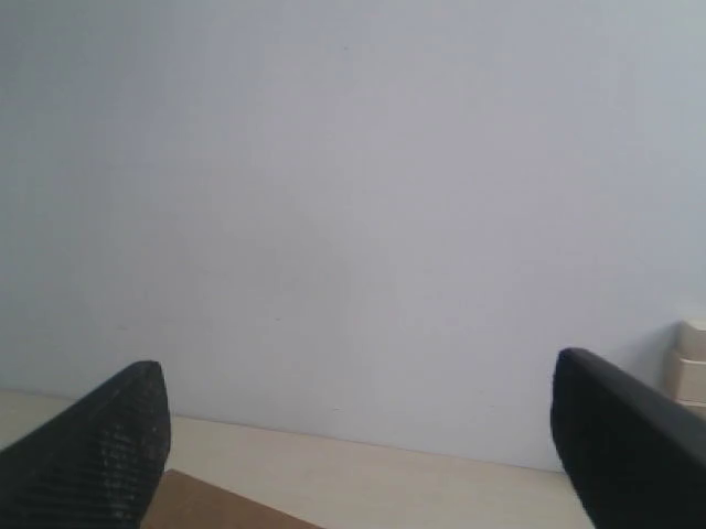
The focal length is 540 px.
Out of the spot at x=30, y=116 and the spot at x=81, y=454, closest to the camera is the spot at x=81, y=454.
The range from the camera to the spot at x=583, y=396 is 106 mm.
The camera sees the spot at x=414, y=297 at a depth of 724 mm.
From the lens, the spot at x=178, y=186 is about 760 mm away.
The distance between the lens and the spot at x=284, y=388 is 784 mm.
The range from the camera to the spot at x=311, y=200 is 729 mm.
